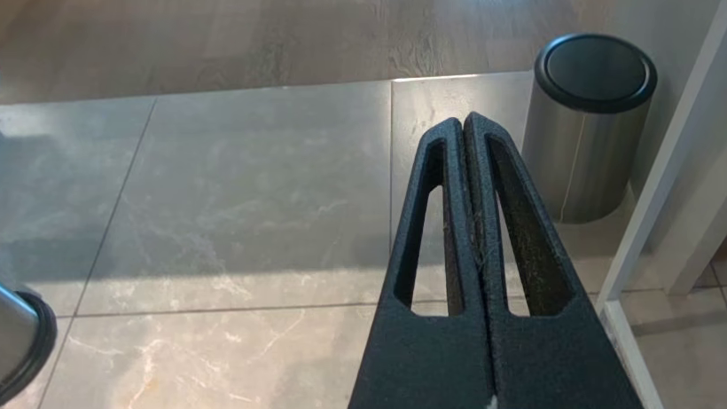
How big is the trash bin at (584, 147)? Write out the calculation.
Physical size ≈ 36.3 cm
Edges: (573, 222), (601, 34)
Size in pixels = sqrt((601 - 573)^2 + (222 - 34)^2) = 190 px
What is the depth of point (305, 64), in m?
1.467
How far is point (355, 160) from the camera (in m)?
1.248
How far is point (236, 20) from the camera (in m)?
1.593
